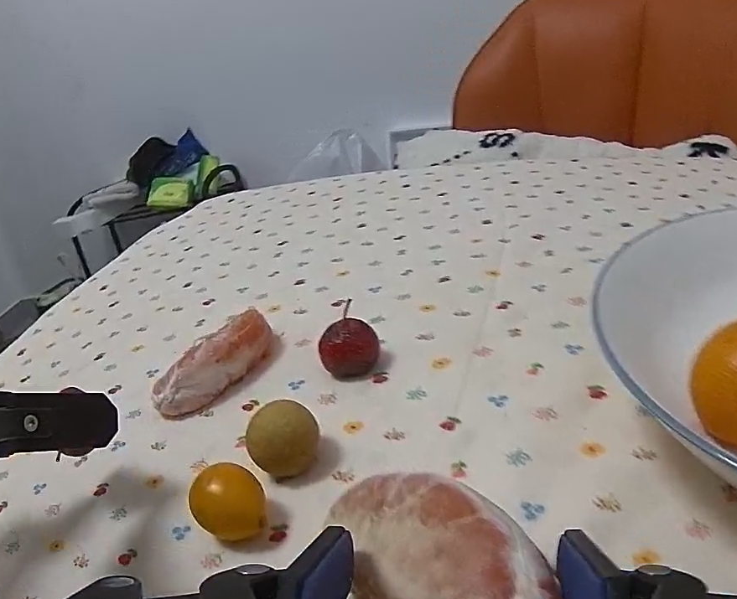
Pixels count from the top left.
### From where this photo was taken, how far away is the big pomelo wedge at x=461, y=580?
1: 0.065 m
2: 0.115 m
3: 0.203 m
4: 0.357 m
2

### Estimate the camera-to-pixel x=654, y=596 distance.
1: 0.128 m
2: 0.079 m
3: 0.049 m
2

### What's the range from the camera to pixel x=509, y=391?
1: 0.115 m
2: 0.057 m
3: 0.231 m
3

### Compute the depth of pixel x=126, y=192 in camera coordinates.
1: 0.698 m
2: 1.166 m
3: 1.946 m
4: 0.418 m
3

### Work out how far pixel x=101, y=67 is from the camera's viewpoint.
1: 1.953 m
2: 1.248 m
1

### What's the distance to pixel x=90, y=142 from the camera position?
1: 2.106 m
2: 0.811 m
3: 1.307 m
1

